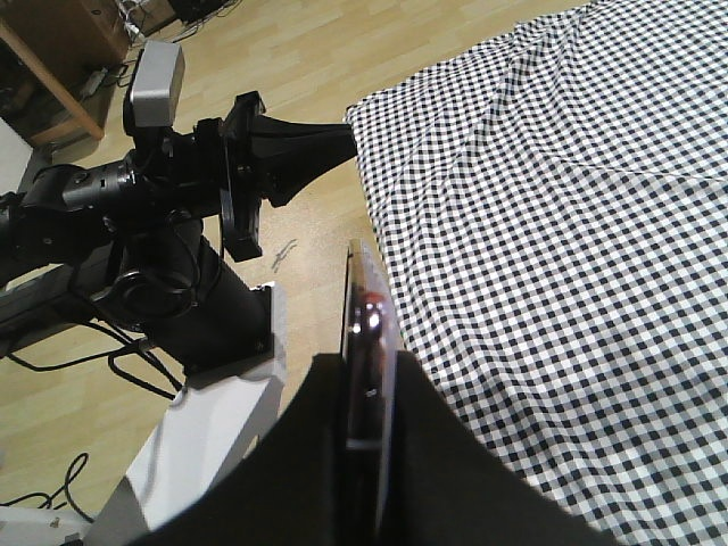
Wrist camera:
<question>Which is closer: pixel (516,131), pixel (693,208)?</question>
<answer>pixel (693,208)</answer>
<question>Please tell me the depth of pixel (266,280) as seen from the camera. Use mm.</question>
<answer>approx. 1730 mm</answer>
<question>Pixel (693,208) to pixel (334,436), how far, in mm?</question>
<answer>approx. 841 mm</answer>
